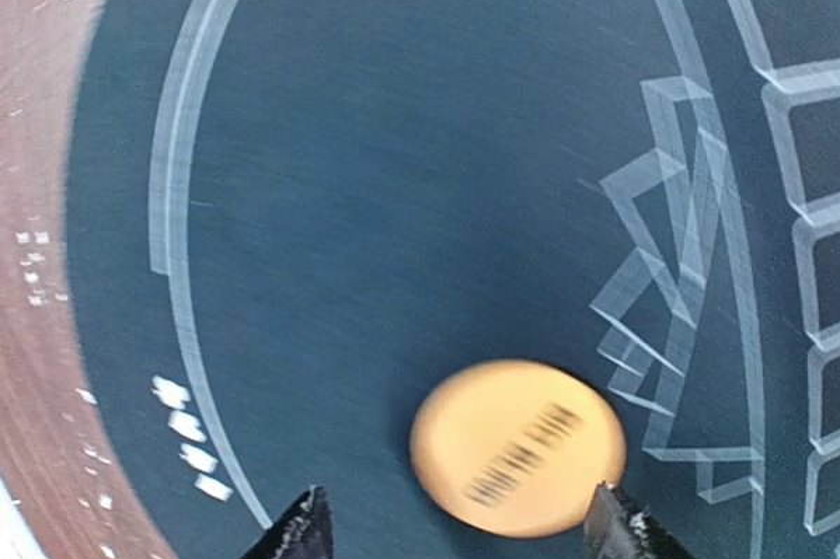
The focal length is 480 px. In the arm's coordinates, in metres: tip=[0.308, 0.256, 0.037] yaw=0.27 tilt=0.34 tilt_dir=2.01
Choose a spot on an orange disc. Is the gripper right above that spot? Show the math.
Orange disc: pixel (515, 440)
Spot straight below the gripper: (468, 471)
Offset right in the image ≈ 0.012 m
Offset up in the image ≈ 0.009 m
Image right, in the arm's axes = (cos(yaw), sin(yaw)) = (cos(0.27), sin(0.27)) = (0.964, 0.267)
Image up, in the arm's axes = (-sin(yaw), cos(yaw)) = (-0.267, 0.964)
Move = offset right * image right + offset up * image up = 0.012 * (0.964, 0.267) + 0.009 * (-0.267, 0.964) = (0.009, 0.012) m
Target = tip + move = (0.308, 0.256) + (0.009, 0.012) = (0.317, 0.268) m
Distance to move = sqrt(0.009^2 + 0.012^2) = 0.015 m
Lined up (within 0.02 m)? 0.015 < 0.02, so yes
